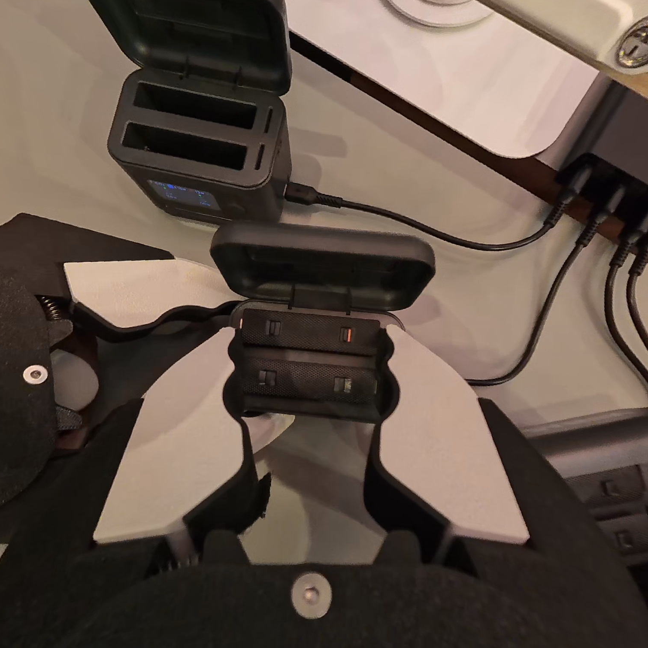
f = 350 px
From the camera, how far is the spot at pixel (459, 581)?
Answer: 4.9 cm
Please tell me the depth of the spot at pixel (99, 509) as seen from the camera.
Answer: 6.0 cm
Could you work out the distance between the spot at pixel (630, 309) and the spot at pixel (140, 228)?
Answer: 27.5 cm
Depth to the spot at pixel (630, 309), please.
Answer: 19.1 cm
